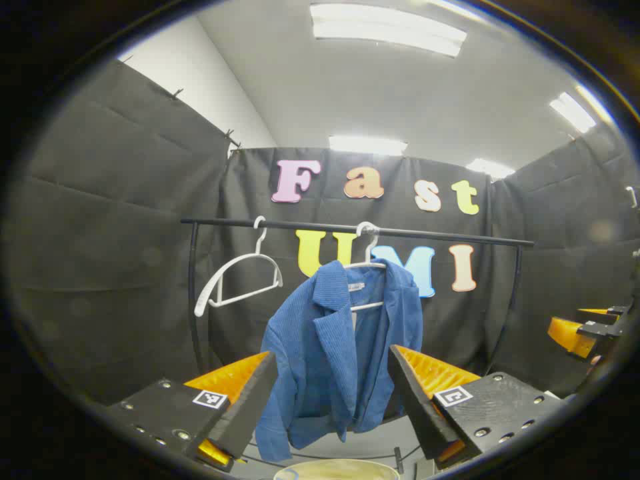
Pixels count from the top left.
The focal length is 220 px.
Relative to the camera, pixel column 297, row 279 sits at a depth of 1117 mm.
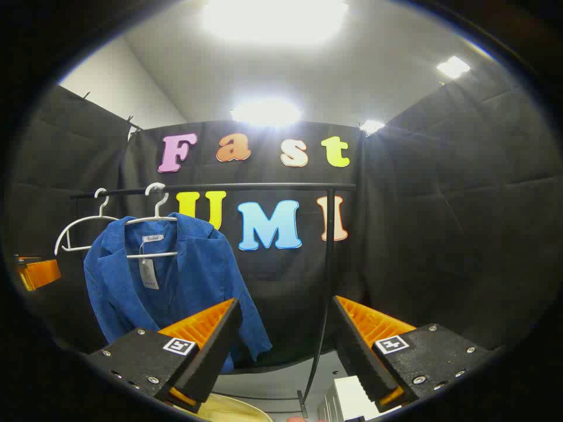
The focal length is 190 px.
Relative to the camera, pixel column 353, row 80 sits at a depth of 1826 mm.
